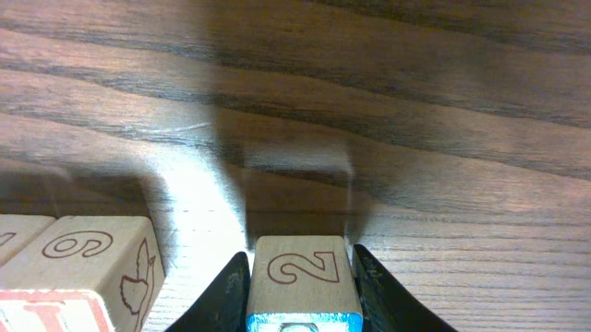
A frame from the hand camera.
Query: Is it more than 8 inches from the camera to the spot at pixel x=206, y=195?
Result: No.
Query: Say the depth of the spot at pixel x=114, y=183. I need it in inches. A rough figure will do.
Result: 4
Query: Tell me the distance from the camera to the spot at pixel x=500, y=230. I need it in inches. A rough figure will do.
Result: 4
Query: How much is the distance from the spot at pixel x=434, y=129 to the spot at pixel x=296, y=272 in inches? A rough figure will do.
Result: 2
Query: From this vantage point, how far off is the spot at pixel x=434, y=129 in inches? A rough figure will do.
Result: 3
